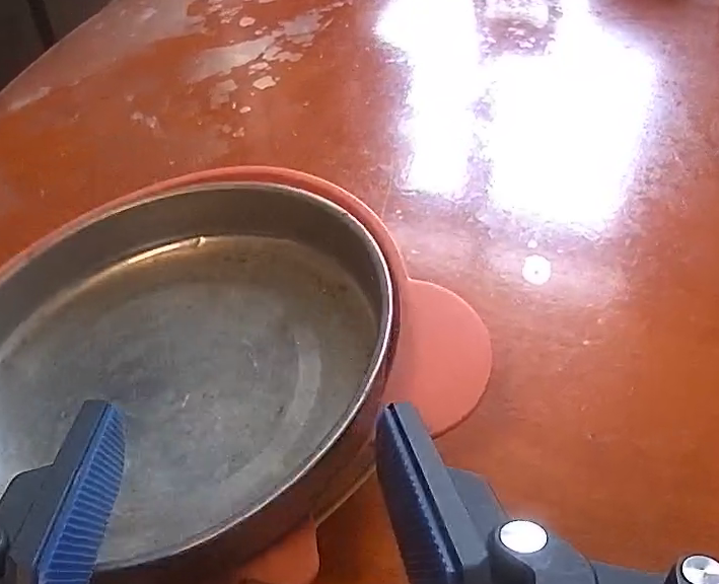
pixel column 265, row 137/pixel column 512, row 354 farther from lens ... pixel column 265, row 137
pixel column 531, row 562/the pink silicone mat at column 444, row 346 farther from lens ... pink silicone mat at column 444, row 346
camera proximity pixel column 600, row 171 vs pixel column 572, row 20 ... pixel column 600, row 171
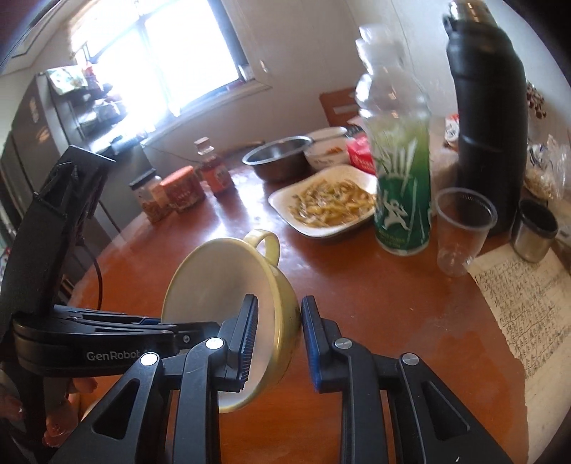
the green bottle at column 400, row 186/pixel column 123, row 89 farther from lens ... pixel column 123, row 89
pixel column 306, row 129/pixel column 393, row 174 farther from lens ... pixel column 306, row 129
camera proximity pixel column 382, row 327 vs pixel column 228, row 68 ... pixel column 382, row 327
